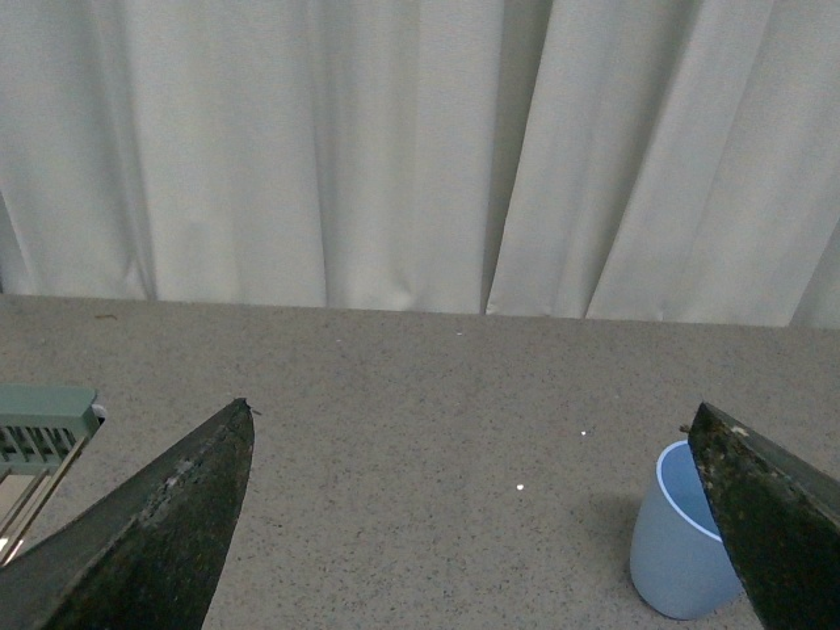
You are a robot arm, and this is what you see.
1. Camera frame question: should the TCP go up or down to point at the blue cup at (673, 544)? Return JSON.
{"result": "down"}
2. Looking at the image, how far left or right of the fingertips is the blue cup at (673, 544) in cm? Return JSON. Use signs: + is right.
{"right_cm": 14.2}
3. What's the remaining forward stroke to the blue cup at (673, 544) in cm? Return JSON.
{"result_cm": 12.3}
